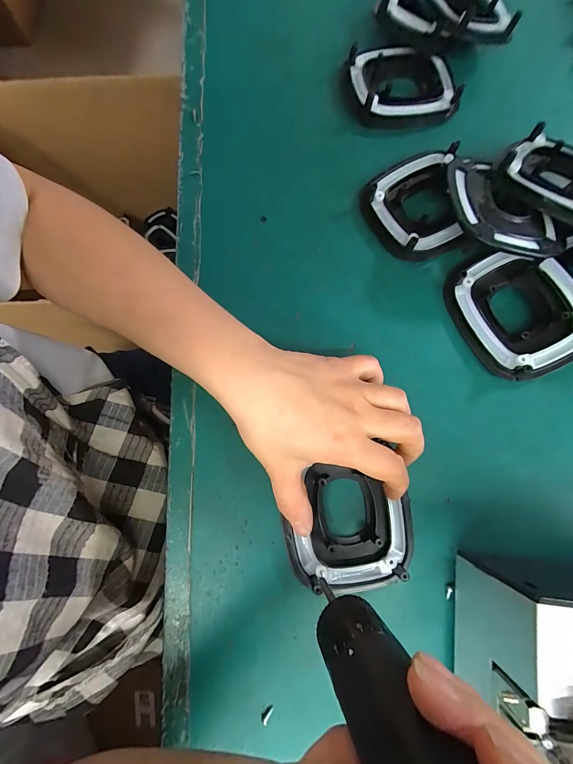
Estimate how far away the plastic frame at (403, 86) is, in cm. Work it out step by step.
Endpoints: (343, 88), (463, 88)
Actual size ≈ 11.5 cm
Size in the image = 463 − 343 = 120 px
Focal length ≈ 320 px
Depth = focal length × actual size / size in the image = 320 × 11.5 / 120 = 30.7 cm
